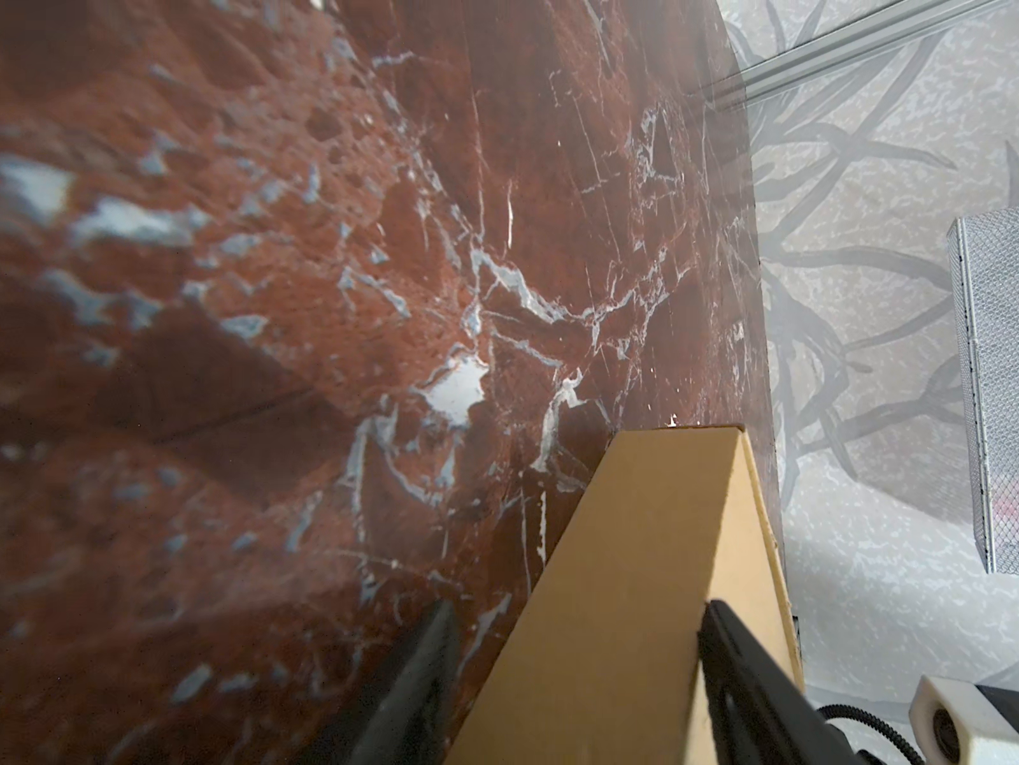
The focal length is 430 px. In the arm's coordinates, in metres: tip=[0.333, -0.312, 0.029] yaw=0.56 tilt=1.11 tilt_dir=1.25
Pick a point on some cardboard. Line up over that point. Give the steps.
Cardboard: at (595, 683)
Spot straight below the gripper: (479, 605)
Gap right in the picture ~ 0.005 m
Gap up in the picture ~ -0.011 m
Picture right, in the arm's axes = (cos(yaw), sin(yaw)) = (cos(0.56), sin(0.56)) = (0.847, 0.531)
Picture up, in the arm's axes = (-sin(yaw), cos(yaw)) = (-0.531, 0.847)
Move = gap right * picture right + gap up * picture up = 0.005 * (0.847, 0.531) + (-0.011) * (-0.531, 0.847) = (0.010, -0.007) m
New position = tip + move = (0.333, -0.312) + (0.010, -0.007) = (0.343, -0.319) m
Distance to move = sqrt(0.010**2 + (-0.007)**2) = 0.012 m
Lined up before the move (within 0.02 m)? 0.012 < 0.02, so yes
